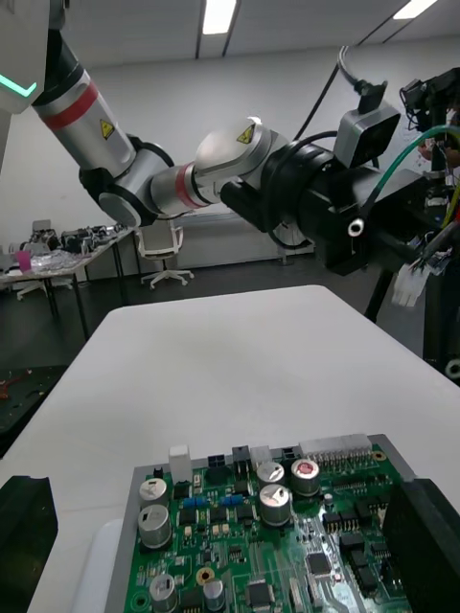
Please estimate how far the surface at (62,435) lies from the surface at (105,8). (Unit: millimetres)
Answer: Roughly 4225 millimetres.
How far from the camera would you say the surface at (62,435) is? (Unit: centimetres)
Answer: Estimated at 58.5 centimetres.
